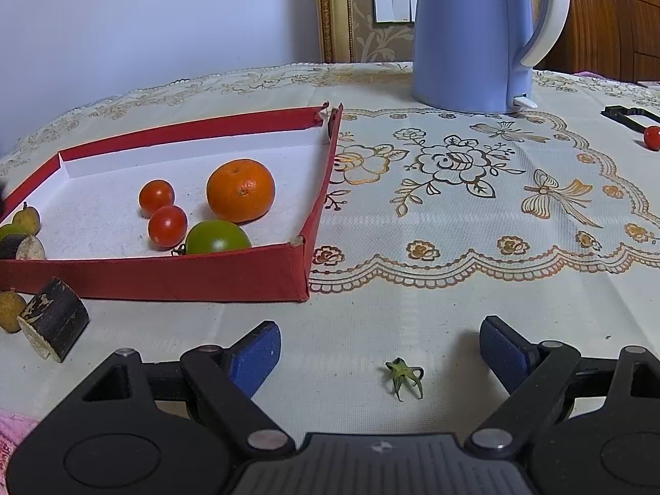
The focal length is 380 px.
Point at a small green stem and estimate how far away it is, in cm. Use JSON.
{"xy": [404, 377], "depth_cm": 14.7}
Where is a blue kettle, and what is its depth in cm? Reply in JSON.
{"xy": [474, 13], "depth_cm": 34.4}
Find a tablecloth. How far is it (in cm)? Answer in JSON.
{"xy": [487, 294], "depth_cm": 18.4}
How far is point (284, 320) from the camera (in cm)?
17.4
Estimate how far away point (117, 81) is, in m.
0.835
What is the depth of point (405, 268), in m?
0.202
